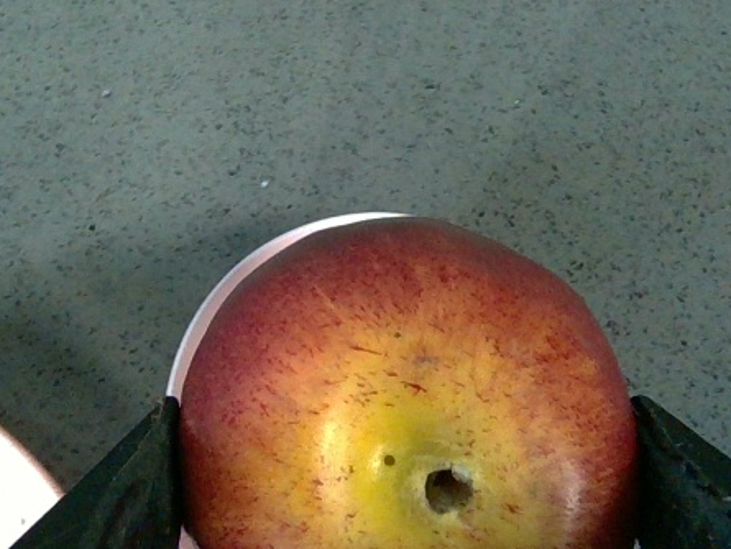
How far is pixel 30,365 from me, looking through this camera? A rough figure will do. 20 centimetres
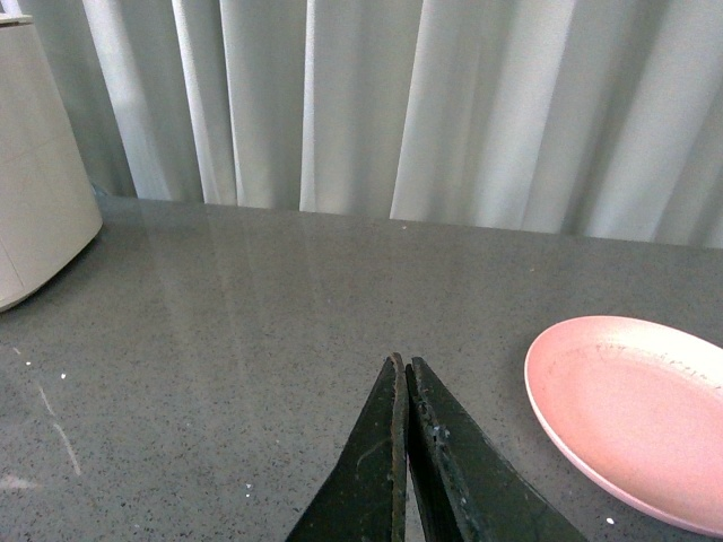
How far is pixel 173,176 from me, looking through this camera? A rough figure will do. 78 centimetres
